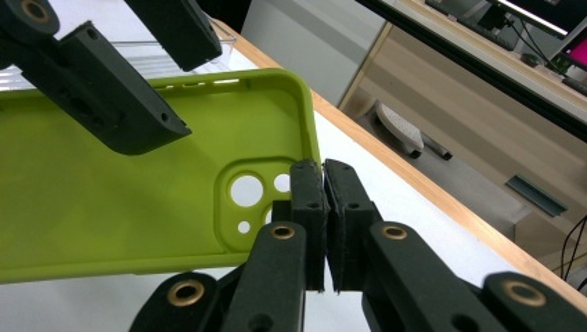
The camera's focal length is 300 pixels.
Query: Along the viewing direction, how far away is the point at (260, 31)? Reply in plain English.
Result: Seen from the camera, the point at (260, 31) lies at a depth of 1.67 m.
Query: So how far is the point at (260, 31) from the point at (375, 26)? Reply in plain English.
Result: The distance separating the point at (260, 31) and the point at (375, 26) is roughly 0.66 m.
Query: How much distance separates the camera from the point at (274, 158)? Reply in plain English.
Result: The camera is separated from the point at (274, 158) by 0.11 m.
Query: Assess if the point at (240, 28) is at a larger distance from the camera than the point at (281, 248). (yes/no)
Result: Yes.
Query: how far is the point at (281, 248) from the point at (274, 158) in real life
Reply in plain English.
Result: The distance of the point at (274, 158) from the point at (281, 248) is about 0.05 m.
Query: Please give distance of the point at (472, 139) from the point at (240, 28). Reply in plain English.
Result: distance from the point at (472, 139) to the point at (240, 28) is roughly 1.18 m
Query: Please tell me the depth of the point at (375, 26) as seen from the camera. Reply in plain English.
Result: Along the camera's viewing axis, the point at (375, 26) is 1.32 m out.
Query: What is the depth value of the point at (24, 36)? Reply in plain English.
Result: In camera coordinates, the point at (24, 36) has a depth of 0.07 m.
